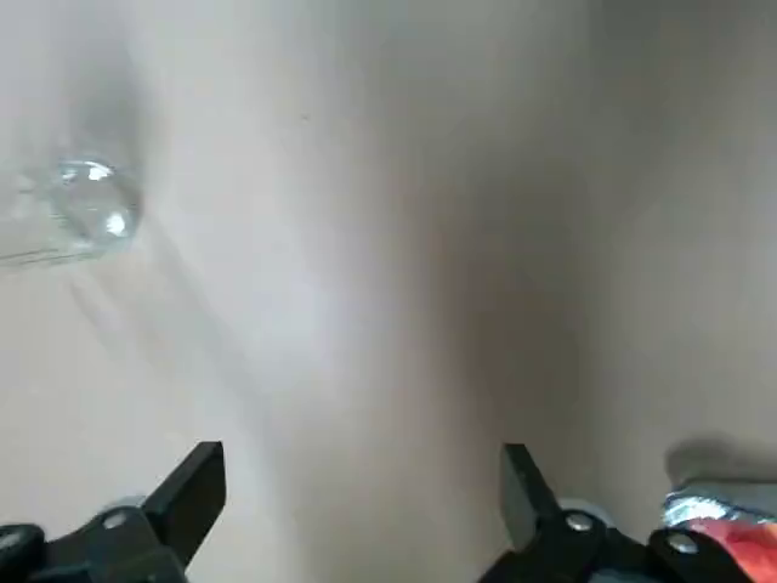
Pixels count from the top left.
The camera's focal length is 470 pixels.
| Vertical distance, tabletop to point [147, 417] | 0 mm |
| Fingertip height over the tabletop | 217 mm |
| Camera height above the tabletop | 351 mm |
